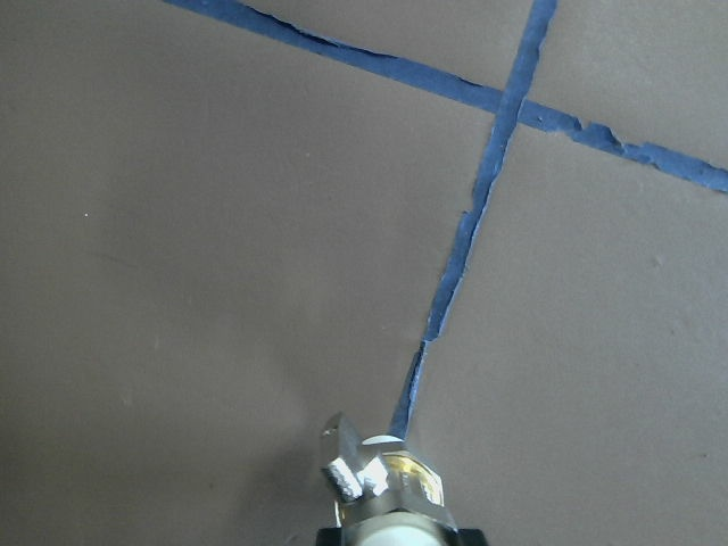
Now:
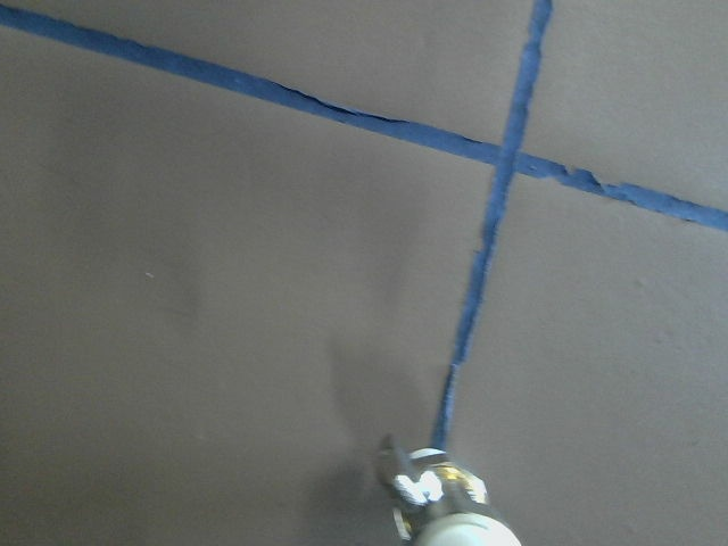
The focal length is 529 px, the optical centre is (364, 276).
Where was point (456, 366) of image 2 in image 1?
[428, 343]
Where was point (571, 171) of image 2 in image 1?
[586, 125]
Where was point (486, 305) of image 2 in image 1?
[470, 276]
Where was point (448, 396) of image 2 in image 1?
[418, 376]
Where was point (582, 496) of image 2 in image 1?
[566, 507]
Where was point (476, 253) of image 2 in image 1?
[463, 214]
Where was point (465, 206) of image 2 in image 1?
[456, 158]
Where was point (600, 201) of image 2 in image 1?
[617, 163]
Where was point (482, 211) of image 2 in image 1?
[475, 165]
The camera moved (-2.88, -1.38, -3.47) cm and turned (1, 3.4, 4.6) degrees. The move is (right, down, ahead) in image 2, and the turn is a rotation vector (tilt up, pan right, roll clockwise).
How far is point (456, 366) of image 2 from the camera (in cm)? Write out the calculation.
In image 1: (428, 343)
Lens distortion: small
With the camera's turn undone = (428, 343) rotated by (-1, -3.4, -4.6) degrees = (402, 348)
Disparity in x = 402 - 456 = -54 px
Pixels from centre = 402 - 364 = 38 px
Depth = (focal length * move right - pixels from centre * move ahead) / disparity = (529 * (-2.88) - 38 * (-3.47)) / (-54) = (-1523.52 - (-131.86)) / (-54) = -1391.66 / (-54) = 25.8 cm
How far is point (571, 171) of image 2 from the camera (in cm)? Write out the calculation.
In image 1: (586, 125)
Lens distortion: small
With the camera's turn undone = (586, 125) rotated by (-1, -3.4, -4.6) degrees = (537, 123)
Disparity in y = 123 - 171 = -48 px
Pixels from centre = 123 - 276 = -153 px
Depth = (focal length * move down - pixels from centre * move ahead) / disparity = (529 * (-1.38) - (-153) * (-3.47)) / (-48) = (-730.02 - 530.91) / (-48) = -1260.93 / (-48) = 26.3 cm
